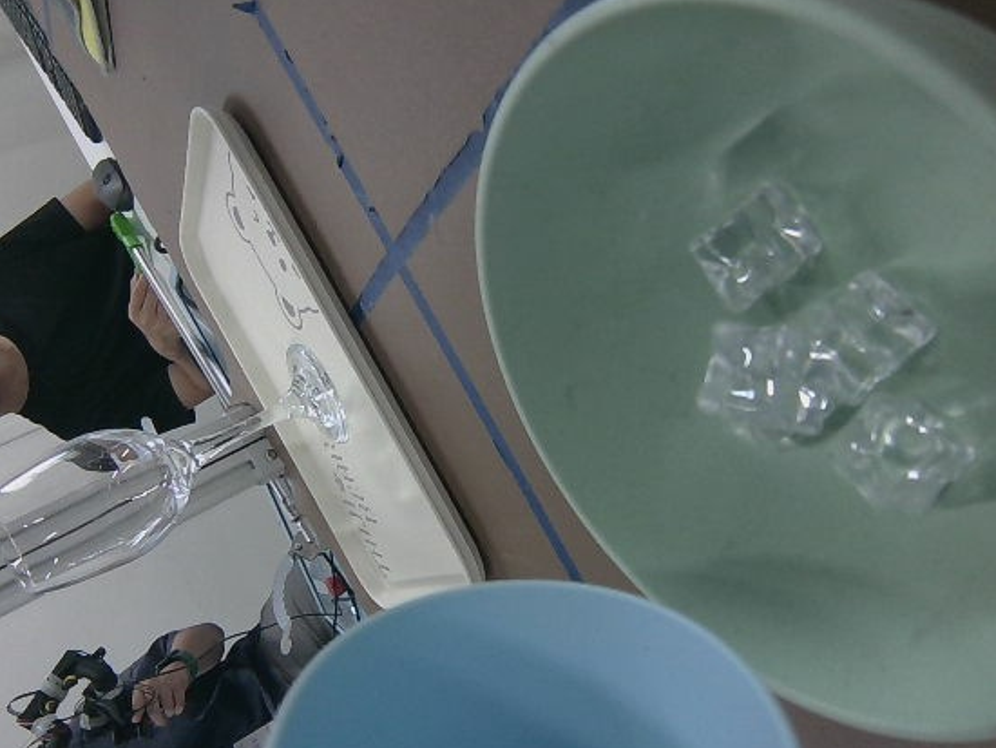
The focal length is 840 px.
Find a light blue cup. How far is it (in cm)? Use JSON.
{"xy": [632, 709], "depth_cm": 18.0}
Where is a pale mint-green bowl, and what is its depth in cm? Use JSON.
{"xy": [685, 93], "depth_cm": 16.4}
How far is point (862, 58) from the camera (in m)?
0.14
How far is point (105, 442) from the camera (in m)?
0.47
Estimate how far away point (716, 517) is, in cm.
20.3
